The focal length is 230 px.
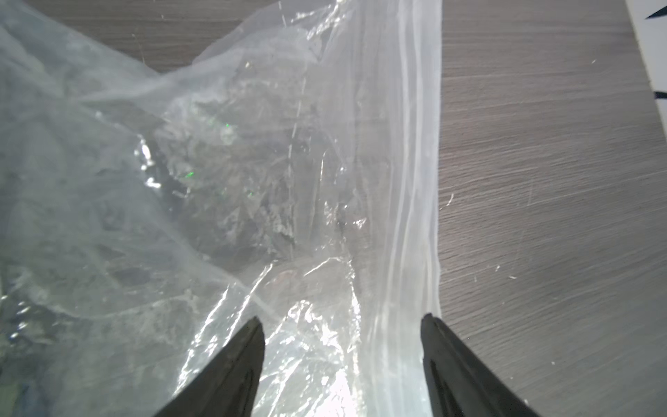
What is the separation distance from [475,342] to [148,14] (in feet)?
1.117

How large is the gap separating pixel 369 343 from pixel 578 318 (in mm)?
212

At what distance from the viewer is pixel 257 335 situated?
3.61 inches

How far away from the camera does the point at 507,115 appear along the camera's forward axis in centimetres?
23.2

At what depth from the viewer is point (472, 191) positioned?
0.690 feet

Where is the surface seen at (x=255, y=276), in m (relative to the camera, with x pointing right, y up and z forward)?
(-0.055, -0.047, 0.163)

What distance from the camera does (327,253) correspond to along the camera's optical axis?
17.6 centimetres

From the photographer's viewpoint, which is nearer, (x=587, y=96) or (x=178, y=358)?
(x=178, y=358)

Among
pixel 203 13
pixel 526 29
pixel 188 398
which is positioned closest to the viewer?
pixel 188 398

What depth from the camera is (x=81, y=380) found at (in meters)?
0.134

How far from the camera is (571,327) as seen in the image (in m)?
0.218

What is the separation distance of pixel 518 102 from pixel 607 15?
0.708 feet

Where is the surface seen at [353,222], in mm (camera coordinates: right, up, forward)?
(15, -13, 181)

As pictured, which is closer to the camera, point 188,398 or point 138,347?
point 188,398

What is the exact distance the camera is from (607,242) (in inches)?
9.55

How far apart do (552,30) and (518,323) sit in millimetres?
306

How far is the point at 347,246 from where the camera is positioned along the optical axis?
7.07 inches

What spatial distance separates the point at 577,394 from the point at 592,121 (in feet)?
0.864

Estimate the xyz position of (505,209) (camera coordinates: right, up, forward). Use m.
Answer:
(0.159, -0.004, 0.217)

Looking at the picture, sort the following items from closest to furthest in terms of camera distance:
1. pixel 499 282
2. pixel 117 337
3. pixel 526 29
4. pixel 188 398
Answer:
pixel 188 398, pixel 117 337, pixel 499 282, pixel 526 29

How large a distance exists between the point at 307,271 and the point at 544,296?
0.725ft

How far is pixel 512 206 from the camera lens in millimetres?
219
